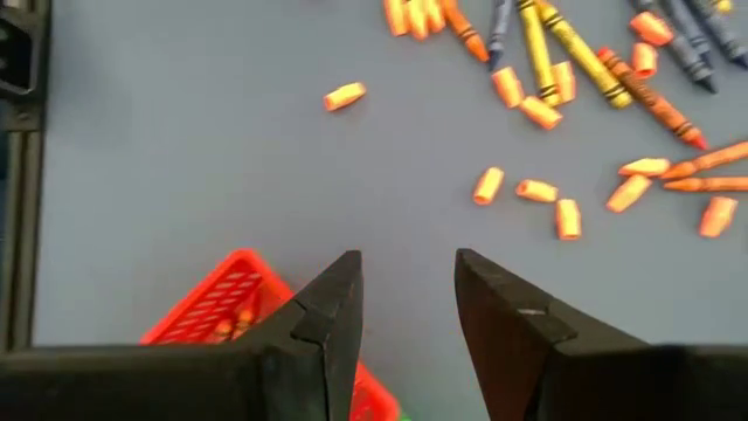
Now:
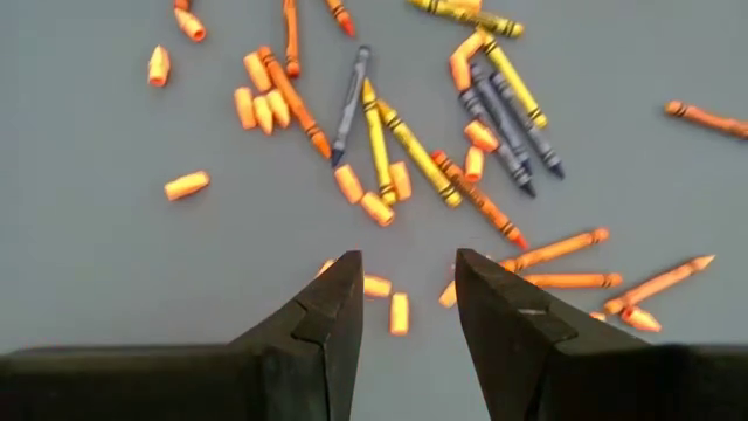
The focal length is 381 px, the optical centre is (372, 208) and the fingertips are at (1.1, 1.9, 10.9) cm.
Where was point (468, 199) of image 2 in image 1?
[636, 98]
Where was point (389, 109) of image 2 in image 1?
[548, 5]
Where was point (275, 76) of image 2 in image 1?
out of view
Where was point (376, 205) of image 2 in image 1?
[540, 107]
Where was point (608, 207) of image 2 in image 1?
out of view
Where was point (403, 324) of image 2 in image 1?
[575, 229]
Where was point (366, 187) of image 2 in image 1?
[526, 90]
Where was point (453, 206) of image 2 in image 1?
[621, 107]
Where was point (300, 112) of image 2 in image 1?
[454, 14]
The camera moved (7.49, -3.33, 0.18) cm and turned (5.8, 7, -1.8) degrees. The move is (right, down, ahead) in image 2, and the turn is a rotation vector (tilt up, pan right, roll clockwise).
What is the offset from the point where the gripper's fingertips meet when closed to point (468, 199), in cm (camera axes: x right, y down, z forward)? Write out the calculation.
Same point in image 1: (636, 98)
Lens distortion: small
Corrected for the turn = (636, 98) rotated by (-5.8, -7, 1.8) degrees = (570, 152)
Shift in x = 570 - 468 = 102 px
Pixels from centre = 570 - 372 = 198 px
Depth = (focal length * move right - pixels from centre * move ahead) / shift = (381 * 7.49 - 198 * 0.18) / 102 = (2853.69 - 35.64) / 102 = 2818.05 / 102 = 27.6 cm
Right of the camera = (x - centre x) * depth / focal length = (468 - 372) * 27.6 / 381 = 7.0 cm
Down from the camera = (y - centre y) * depth / focal length = (199 - 208) * 27.6 / 381 = -0.7 cm
Offset = (right, down, depth) - fingertips = (7.0, -0.7, 27.6) - (1.1, 1.9, 10.9) = (5.9, -2.6, 16.7) cm
Would closing now pinch that exact spot? no
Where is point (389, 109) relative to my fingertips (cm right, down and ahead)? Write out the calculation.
Same point in image 1: (548, 5)
Lens distortion: small
Corrected for the turn = (548, 5) rotated by (-5.8, -7, 1.8) degrees = (493, 64)
Shift in x = 493 - 389 = 104 px
Pixels from centre = 493 - 372 = 121 px
Depth = (focal length * move right - pixels from centre * move ahead) / shift = (381 * 7.49 - 121 * 0.18) / 104 = (2853.69 - 21.78) / 104 = 2831.91 / 104 = 27.2 cm
Right of the camera = (x - centre x) * depth / focal length = (389 - 372) * 27.2 / 381 = 1.2 cm
Down from the camera = (y - centre y) * depth / focal length = (109 - 208) * 27.2 / 381 = -7.1 cm
Offset = (right, down, depth) - fingertips = (1.2, -7.1, 27.2) - (1.1, 1.9, 10.9) = (0.1, -9.0, 16.3) cm
Would closing now pinch that exact spot? no
